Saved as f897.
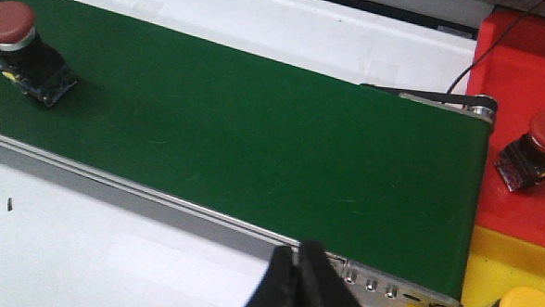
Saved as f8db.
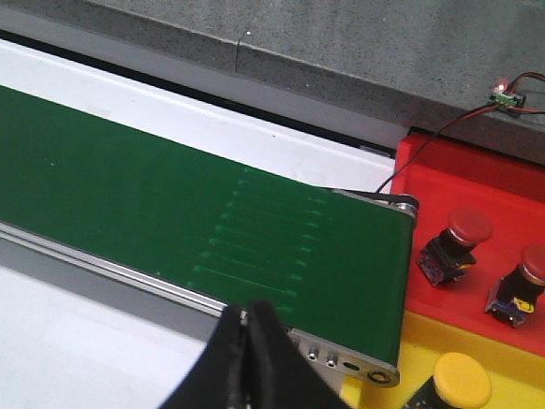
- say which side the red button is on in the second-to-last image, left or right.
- left
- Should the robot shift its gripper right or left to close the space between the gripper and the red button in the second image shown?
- right
